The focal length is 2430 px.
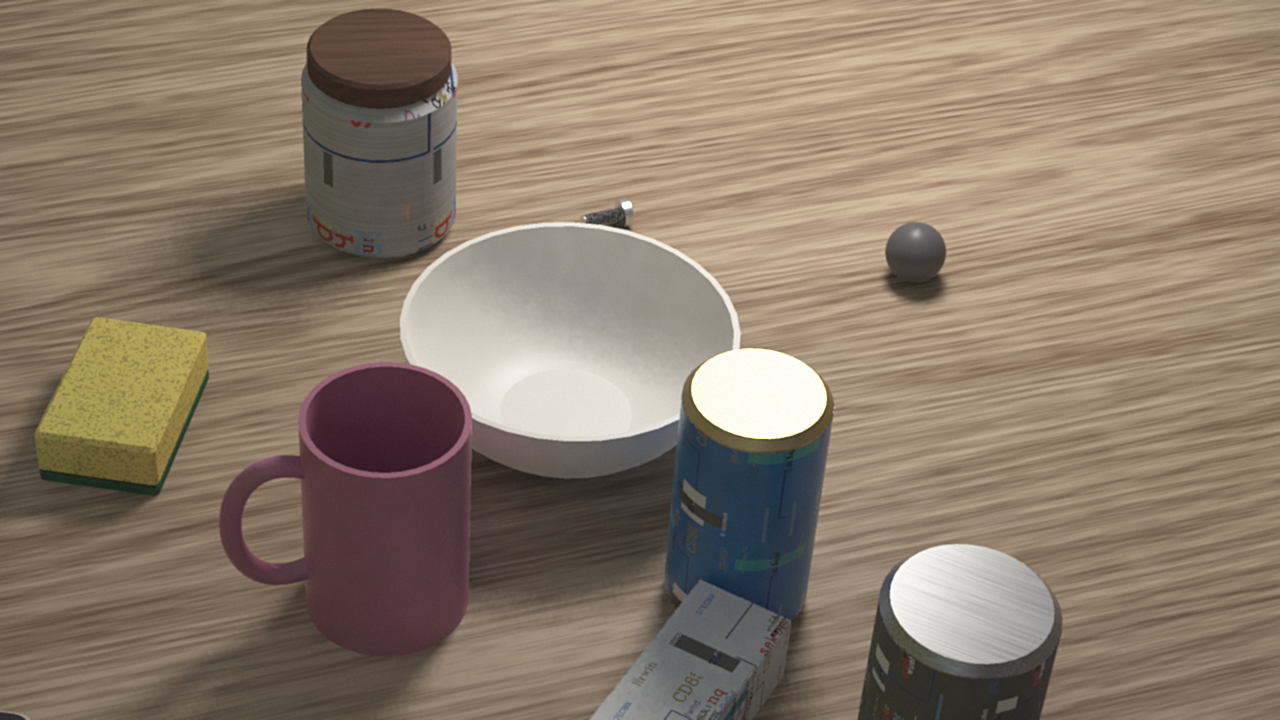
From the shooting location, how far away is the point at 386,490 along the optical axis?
1016 millimetres

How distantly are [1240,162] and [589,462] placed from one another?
49.8cm

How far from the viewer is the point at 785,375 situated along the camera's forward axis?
1.057 metres

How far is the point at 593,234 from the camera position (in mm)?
1232

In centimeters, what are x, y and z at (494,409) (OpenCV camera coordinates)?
(-7.2, 2.5, 120.4)

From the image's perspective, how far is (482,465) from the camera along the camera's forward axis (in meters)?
1.180

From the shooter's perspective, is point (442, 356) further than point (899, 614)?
Yes

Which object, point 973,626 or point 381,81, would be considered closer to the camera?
point 973,626

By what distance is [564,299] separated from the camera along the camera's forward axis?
4.077 ft

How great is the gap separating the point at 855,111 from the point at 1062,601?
1.308ft

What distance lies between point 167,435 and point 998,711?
1.386 ft

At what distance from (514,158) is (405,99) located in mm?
151

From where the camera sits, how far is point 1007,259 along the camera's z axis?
1329 mm

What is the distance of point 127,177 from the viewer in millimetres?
1338

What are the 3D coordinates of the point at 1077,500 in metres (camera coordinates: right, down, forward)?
(0.213, 0.069, 1.186)

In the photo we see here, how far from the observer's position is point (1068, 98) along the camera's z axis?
1.452 metres

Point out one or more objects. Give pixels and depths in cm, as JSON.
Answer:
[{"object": "can", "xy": [749, 479], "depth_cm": 103.5}, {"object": "ball", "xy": [915, 252], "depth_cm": 128.6}]
